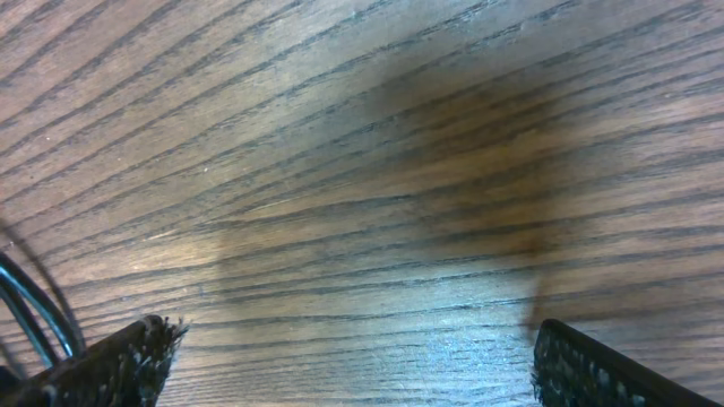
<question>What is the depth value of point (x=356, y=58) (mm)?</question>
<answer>92 millimetres, roughly.</answer>
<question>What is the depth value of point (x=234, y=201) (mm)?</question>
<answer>Close to 111 millimetres.</answer>
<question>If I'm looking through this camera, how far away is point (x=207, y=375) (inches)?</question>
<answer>About 5.4 inches.</answer>
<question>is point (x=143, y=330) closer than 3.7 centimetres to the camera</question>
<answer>nope</answer>
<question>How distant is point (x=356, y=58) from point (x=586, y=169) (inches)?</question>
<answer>Best guess: 2.4 inches.</answer>
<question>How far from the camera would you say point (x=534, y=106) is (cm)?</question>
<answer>Estimated at 8.6 centimetres.</answer>
